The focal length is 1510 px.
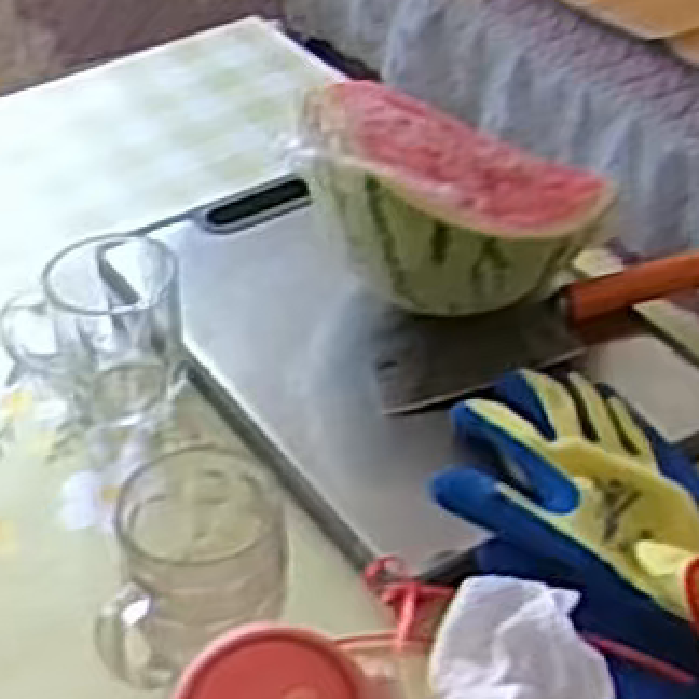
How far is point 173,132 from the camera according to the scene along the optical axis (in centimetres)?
111.0

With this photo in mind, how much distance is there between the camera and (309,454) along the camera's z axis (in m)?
0.979

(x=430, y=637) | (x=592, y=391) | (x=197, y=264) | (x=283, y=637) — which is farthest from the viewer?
(x=197, y=264)

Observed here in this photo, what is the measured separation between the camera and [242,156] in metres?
1.069

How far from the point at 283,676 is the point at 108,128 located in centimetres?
58.0

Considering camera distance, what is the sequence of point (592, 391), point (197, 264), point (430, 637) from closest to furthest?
point (430, 637)
point (592, 391)
point (197, 264)

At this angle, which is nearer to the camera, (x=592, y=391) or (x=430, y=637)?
(x=430, y=637)

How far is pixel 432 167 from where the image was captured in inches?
32.96

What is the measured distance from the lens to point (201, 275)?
98.7 centimetres

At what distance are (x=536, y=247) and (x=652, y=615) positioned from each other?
0.735 ft

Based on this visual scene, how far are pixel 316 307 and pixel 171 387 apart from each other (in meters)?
0.133

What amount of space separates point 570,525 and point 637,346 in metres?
0.192

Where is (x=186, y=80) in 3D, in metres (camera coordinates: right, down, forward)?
(-0.127, -0.209, 1.165)

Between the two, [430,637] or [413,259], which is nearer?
[430,637]

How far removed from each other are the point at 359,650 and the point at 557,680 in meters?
0.105

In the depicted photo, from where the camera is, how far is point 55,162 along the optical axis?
108.5 cm

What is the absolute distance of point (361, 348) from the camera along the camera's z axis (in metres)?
0.949

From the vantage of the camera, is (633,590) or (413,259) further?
(413,259)

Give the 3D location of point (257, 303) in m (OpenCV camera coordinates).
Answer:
(-0.059, -0.030, 0.976)

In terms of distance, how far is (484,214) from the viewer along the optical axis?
0.824 metres

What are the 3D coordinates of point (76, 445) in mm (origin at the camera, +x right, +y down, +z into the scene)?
(-154, 54, 848)

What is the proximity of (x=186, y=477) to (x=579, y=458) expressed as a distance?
0.653ft

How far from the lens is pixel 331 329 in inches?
38.06
